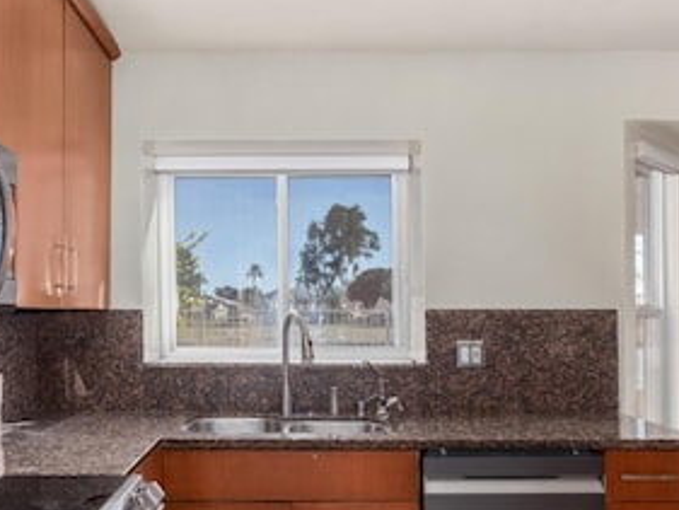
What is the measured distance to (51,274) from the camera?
234 centimetres

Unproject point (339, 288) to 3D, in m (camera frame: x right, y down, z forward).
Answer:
(0.00, 0.15, 3.28)

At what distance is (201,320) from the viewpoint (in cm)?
326

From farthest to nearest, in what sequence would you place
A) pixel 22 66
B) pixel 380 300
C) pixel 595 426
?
pixel 380 300 > pixel 595 426 > pixel 22 66

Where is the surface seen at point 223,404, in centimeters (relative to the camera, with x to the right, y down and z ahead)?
(-46, 59, 304)

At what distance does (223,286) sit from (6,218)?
1.63 metres

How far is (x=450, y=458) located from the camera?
8.08 ft

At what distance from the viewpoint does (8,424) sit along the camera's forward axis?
2.67 meters

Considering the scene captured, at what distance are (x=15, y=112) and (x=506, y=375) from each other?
2.01 metres

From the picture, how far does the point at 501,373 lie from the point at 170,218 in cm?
150

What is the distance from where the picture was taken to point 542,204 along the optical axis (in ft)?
10.4

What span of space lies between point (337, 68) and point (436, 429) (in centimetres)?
147

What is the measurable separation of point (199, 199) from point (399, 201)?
84 cm

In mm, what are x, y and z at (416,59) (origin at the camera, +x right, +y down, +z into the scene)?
(302, -772, 3174)

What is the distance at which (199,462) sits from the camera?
8.12 feet

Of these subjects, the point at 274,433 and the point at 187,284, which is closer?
the point at 274,433

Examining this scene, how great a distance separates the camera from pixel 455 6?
9.14ft

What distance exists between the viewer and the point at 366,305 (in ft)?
10.7

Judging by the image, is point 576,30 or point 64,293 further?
point 576,30

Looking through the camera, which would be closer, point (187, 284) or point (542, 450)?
point (542, 450)

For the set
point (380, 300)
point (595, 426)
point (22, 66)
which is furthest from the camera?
point (380, 300)

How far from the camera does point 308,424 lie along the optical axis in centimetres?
297

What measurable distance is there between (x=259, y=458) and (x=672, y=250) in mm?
2163
